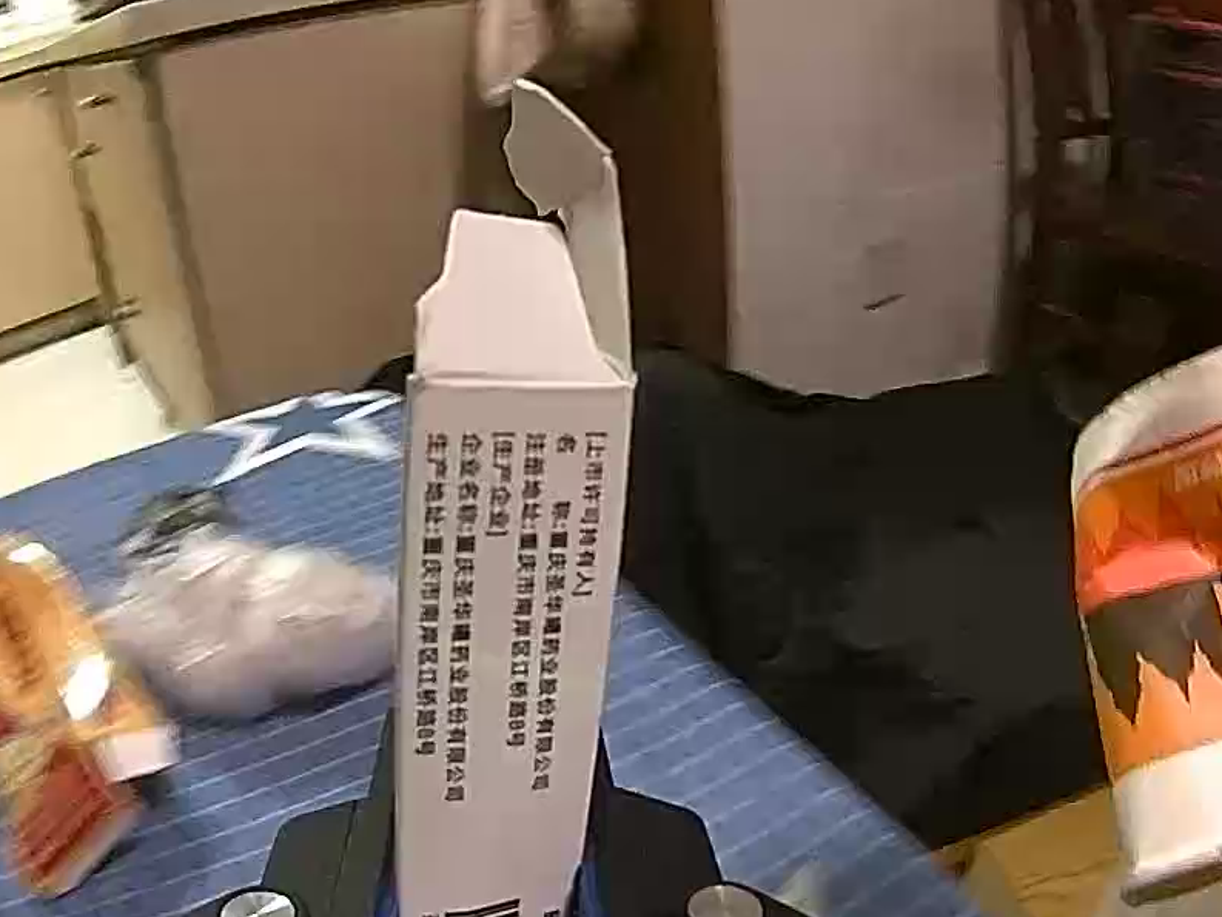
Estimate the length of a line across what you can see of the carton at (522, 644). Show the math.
Actual span ~ 1.8 cm
Endpoints: (399, 637), (610, 650)
Span in pixels = sqrt((610 - 399)**2 + (650 - 637)**2) = 211 px
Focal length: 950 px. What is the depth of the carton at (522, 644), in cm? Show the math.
Distance from the camera = focal length * actual span / span in pixels = 950 * 1.8 / 211 = 8.1 cm
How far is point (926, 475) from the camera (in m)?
1.049
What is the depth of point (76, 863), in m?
0.275
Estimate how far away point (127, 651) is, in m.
0.338
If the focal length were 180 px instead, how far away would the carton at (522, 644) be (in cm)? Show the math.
Distance from the camera = focal length * actual span / span in pixels = 180 * 1.8 / 211 = 1.5 cm
